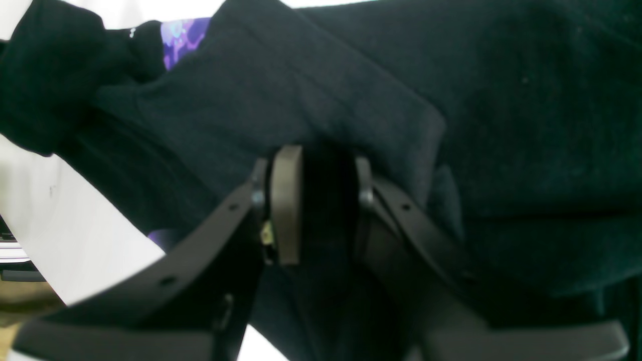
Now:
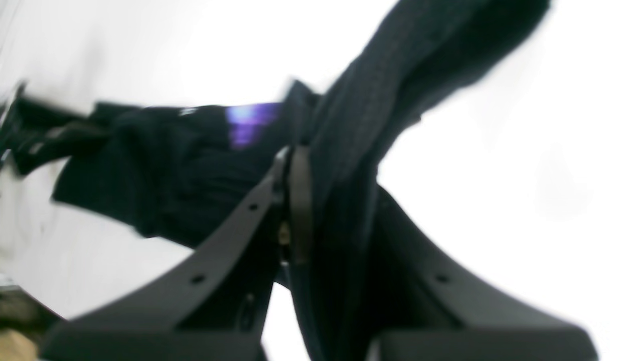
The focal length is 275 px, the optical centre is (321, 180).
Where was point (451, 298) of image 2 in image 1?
on the gripper
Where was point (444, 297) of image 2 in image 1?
on the gripper
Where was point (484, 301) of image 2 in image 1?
on the gripper
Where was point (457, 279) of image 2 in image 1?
on the gripper
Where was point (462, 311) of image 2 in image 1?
on the gripper
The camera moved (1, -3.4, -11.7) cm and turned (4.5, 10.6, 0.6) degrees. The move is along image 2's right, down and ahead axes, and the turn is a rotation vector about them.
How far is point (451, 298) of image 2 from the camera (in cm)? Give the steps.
Match in image 1: it moves with the camera, so can't triangulate
Depth ≈ 5.1 cm
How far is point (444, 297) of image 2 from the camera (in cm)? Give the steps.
Match in image 1: it moves with the camera, so can't triangulate
Depth ≈ 5.1 cm
